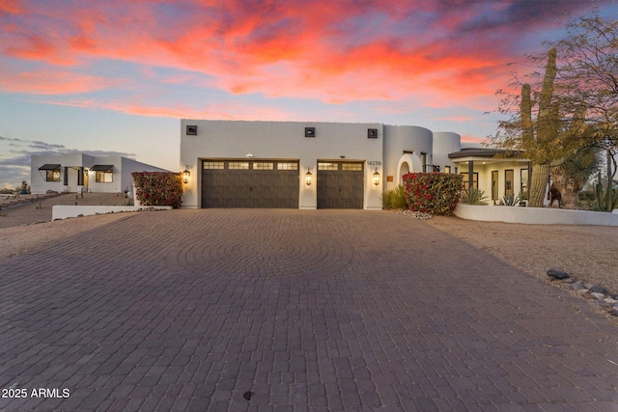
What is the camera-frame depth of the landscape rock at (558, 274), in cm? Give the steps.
Edge pixels: (546, 272), (569, 277)
True size parallel to the image plane ≈ 40.9 cm
Size in the image = √((569 - 546)² + (277 - 272)²) = 24 px
Focal length ≈ 310 px
Distance = focal length × true size / size in the image = 310 × 40.9 / 24 = 528.3 cm
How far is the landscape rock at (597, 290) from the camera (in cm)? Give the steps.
Edge pixels: (587, 287), (607, 290)
True size parallel to the image plane ≈ 31.7 cm
Size in the image = √((607 - 587)² + (290 - 287)²) = 20 px
Distance = focal length × true size / size in the image = 310 × 31.7 / 20 = 491.4 cm
